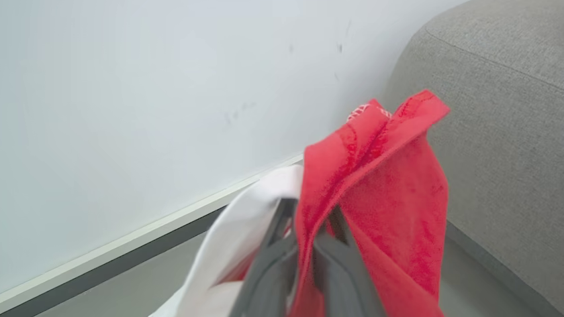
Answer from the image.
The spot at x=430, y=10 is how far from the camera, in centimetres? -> About 57.4 cm.
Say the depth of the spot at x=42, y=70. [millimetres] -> About 350 mm.
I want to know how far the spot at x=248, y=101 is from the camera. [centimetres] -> About 49.2 cm.
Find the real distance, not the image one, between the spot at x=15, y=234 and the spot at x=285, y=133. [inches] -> About 15.9 in.
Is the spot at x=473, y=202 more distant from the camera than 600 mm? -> No.
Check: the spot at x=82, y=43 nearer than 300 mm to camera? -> No.
